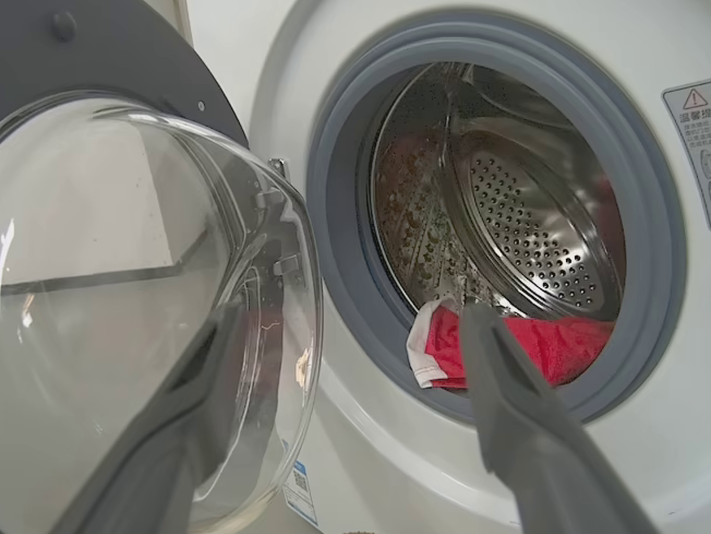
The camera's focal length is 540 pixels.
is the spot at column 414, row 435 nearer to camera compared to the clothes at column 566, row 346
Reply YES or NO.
NO.
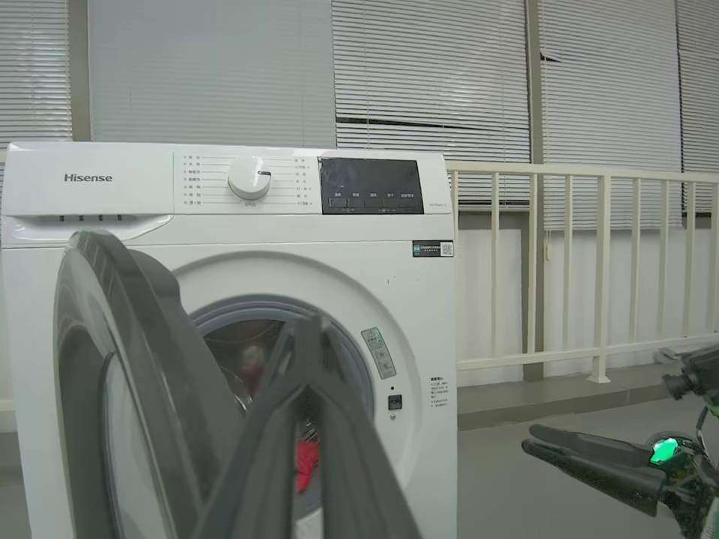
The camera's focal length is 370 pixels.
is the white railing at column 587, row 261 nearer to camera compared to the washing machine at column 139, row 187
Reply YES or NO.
NO.
